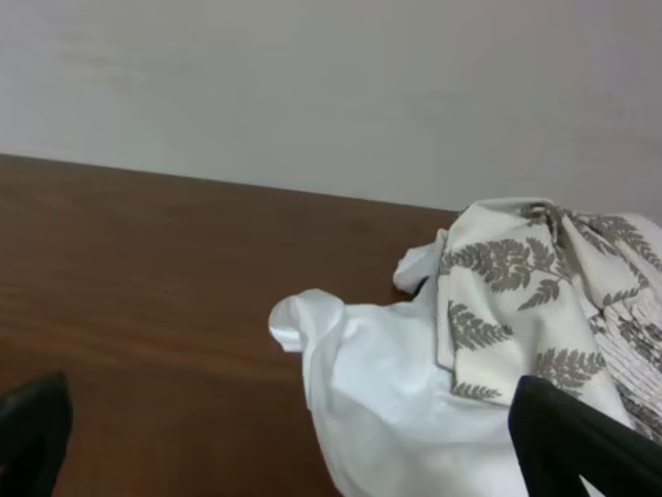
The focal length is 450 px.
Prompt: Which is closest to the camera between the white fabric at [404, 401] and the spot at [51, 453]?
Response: The spot at [51, 453] is nearer.

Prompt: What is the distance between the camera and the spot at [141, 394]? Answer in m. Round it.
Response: 0.29m from the camera.

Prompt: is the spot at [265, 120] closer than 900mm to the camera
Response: yes

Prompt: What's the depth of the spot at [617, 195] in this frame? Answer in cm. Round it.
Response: The spot at [617, 195] sits about 64cm away.

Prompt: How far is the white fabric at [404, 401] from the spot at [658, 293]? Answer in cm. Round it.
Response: They're about 18cm apart.

